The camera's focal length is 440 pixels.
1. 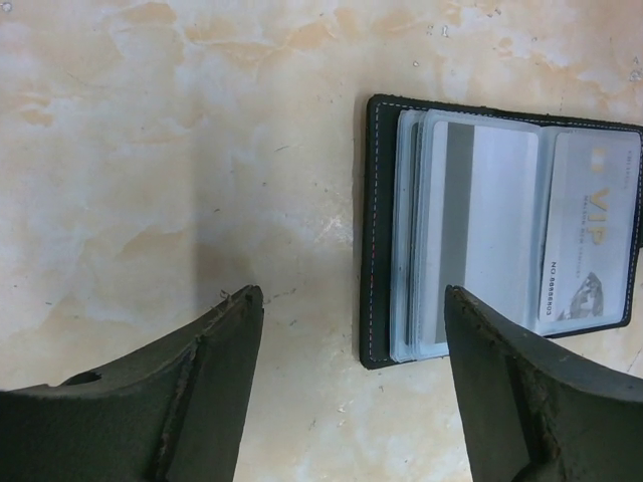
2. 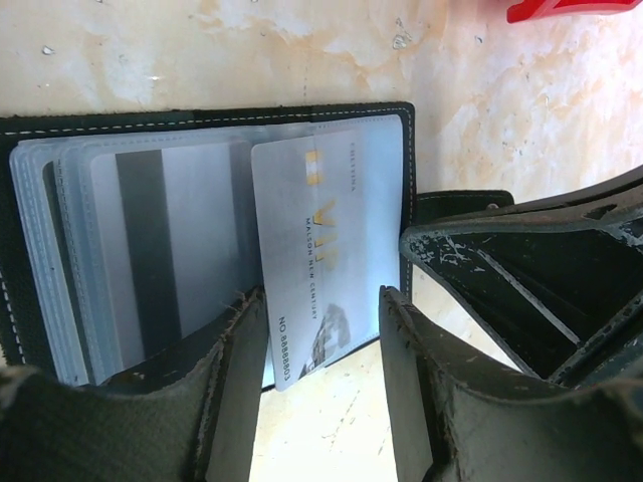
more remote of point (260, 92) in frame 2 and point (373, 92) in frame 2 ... point (373, 92) in frame 2
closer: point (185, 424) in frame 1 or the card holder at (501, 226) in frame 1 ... point (185, 424) in frame 1
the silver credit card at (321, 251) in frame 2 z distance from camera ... 15.8 cm
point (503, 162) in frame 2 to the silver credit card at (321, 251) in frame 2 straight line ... 14.5 cm
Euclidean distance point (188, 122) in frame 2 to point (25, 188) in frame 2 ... 4.6 cm
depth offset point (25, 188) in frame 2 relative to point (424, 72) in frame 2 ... -8.7 cm
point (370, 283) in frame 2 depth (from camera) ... 18.2 cm
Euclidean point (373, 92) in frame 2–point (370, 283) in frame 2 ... 7.8 cm
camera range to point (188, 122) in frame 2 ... 12.8 cm
